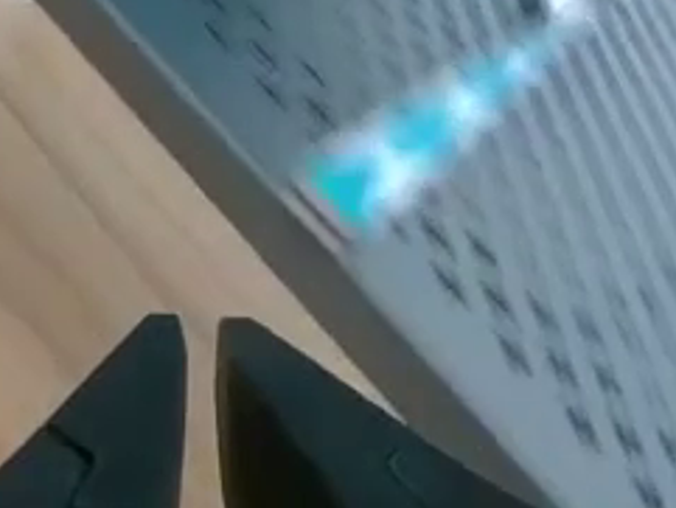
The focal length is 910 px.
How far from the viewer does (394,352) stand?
0.16 metres

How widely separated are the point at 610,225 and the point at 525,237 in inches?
1.25

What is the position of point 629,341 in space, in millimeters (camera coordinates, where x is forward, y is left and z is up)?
(195, -55, -16)

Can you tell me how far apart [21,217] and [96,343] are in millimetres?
54

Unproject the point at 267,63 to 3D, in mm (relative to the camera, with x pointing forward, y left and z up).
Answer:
(179, 14, 37)

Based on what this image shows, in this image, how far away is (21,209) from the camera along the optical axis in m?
0.32

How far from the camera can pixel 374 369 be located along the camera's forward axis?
0.538 ft

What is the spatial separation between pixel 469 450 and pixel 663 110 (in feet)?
0.49

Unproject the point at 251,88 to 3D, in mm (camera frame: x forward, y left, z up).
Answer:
(171, 17, 31)

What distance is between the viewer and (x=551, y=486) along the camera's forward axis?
15.8cm

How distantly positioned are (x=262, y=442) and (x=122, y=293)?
247 mm

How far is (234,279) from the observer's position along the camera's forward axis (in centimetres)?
35.9

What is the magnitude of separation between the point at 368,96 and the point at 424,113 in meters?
0.01

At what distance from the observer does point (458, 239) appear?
18.2 centimetres

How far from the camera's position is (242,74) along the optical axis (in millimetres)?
173

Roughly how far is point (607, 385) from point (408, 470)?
11.8cm

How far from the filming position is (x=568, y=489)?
0.16m

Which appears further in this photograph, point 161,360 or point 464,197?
point 464,197

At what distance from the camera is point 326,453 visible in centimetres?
7.4

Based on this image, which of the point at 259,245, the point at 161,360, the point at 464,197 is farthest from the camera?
the point at 464,197

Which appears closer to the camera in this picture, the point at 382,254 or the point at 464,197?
the point at 382,254

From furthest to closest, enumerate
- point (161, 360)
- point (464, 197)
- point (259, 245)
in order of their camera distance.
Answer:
point (464, 197) > point (259, 245) > point (161, 360)
